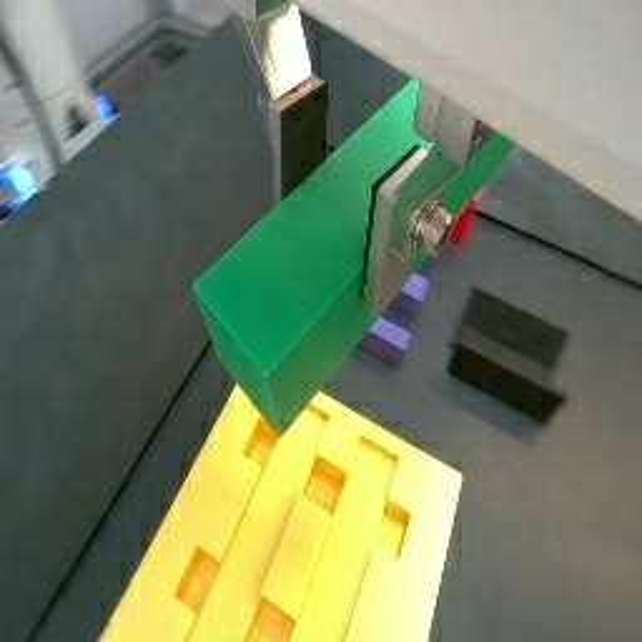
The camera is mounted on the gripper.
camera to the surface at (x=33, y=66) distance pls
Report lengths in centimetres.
44 cm
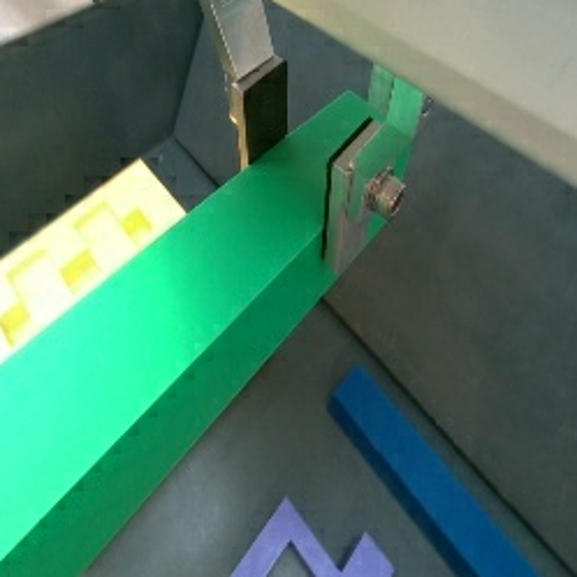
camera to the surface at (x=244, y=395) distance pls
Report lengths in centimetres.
38 cm
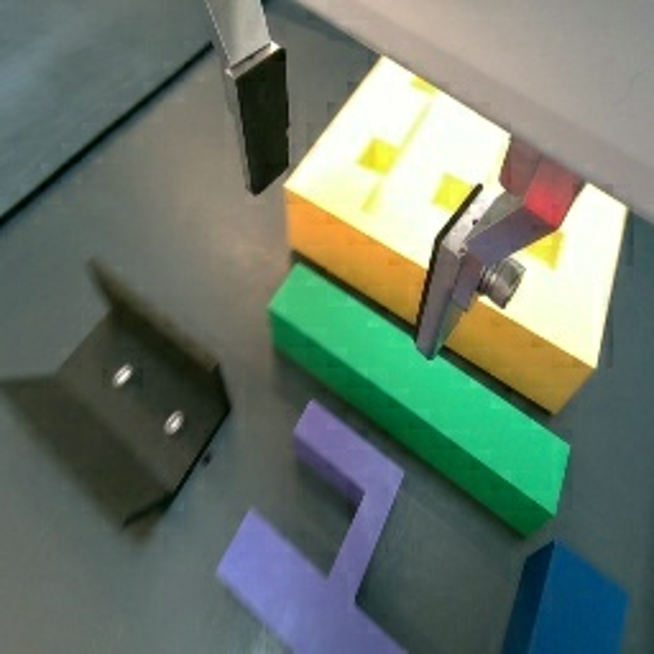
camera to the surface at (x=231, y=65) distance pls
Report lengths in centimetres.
15 cm
